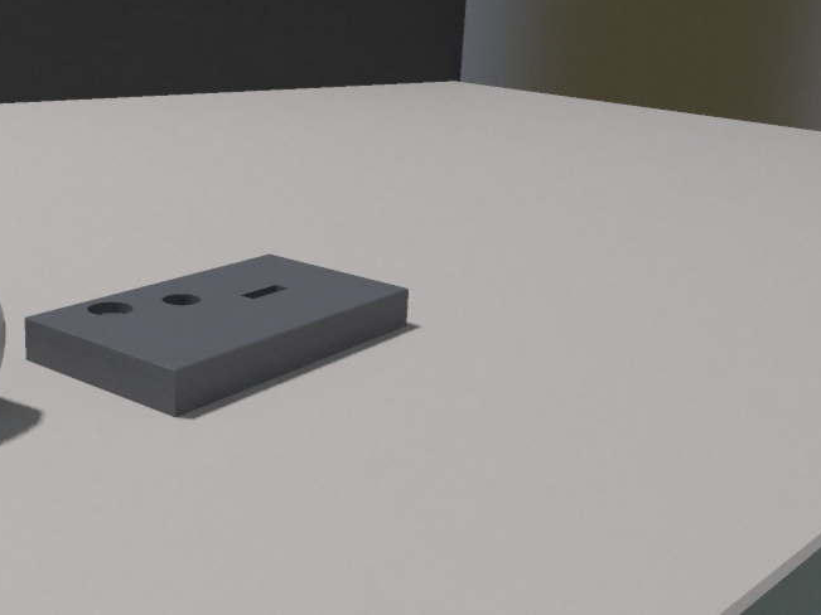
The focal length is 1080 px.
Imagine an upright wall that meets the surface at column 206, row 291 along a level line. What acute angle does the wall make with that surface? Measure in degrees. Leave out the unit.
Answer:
89
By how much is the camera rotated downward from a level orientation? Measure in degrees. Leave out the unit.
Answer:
17
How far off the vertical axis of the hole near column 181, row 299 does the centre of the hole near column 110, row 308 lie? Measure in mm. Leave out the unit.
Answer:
29
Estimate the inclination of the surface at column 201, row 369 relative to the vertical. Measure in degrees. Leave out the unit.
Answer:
1
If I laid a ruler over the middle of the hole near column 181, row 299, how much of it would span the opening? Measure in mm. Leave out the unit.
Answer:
15
